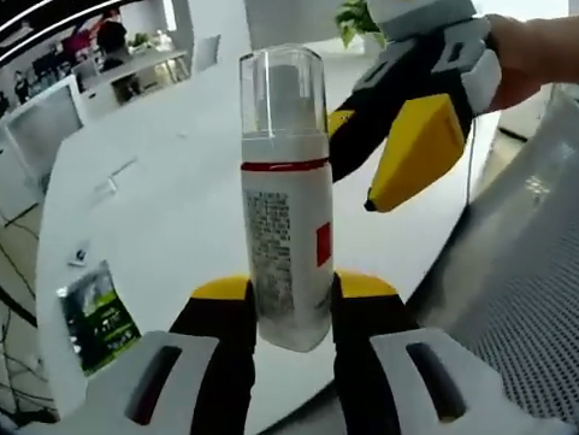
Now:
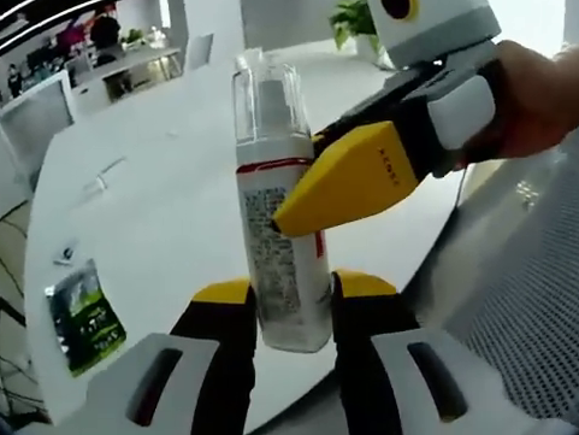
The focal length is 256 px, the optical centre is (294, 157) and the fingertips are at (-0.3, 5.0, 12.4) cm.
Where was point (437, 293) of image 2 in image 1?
[448, 293]
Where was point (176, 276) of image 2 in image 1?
[186, 275]
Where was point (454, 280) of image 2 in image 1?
[465, 279]
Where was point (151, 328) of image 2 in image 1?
[154, 327]
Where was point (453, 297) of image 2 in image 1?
[463, 296]
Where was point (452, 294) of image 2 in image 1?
[462, 293]
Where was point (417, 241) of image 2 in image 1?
[426, 240]
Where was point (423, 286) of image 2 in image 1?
[434, 286]
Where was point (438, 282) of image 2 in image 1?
[450, 282]
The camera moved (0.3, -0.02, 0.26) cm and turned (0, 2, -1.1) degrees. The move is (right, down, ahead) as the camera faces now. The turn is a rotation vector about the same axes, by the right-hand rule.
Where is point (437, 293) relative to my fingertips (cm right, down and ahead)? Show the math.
Match in image 1: (448, 293)
Lens distortion: too large to triangulate
Estimated depth ≈ 21.6 cm
Right of the camera ≈ 15.4 cm
Down from the camera ≈ 14.6 cm
From the fingertips = (right, down, depth) - fingertips = (15.4, 14.6, 21.6) - (-0.3, 5.0, 12.4) = (15.7, 9.6, 9.2) cm
Between the fingers? no
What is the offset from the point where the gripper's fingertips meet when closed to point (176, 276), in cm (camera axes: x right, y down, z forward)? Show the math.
Match in image 1: (186, 275)
Lens distortion: too large to triangulate
Estimated depth ≈ 26.7 cm
Right of the camera ≈ -14.6 cm
Down from the camera ≈ 14.6 cm
From the fingertips = (right, down, depth) - fingertips = (-14.6, 14.6, 26.7) - (-0.3, 5.0, 12.4) = (-14.3, 9.6, 14.3) cm
Between the fingers? no
